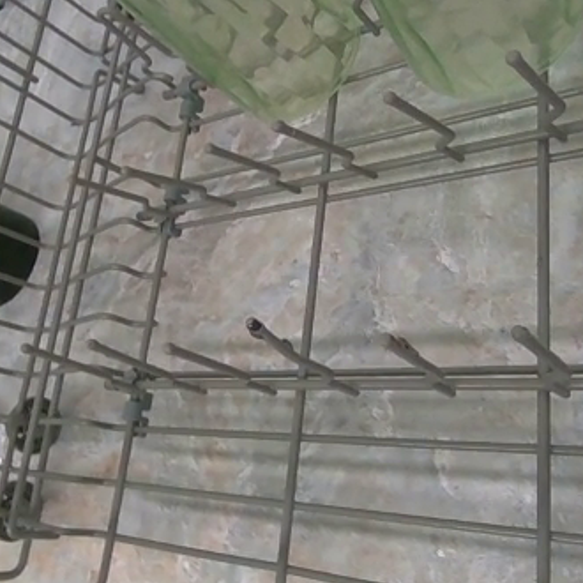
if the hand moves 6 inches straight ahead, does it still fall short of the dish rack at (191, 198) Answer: Yes.
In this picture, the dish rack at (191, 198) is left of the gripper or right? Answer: Left.
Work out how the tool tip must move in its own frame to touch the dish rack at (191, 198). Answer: 2.8 inches to the left, 3.2 inches down, 13.5 inches forward.
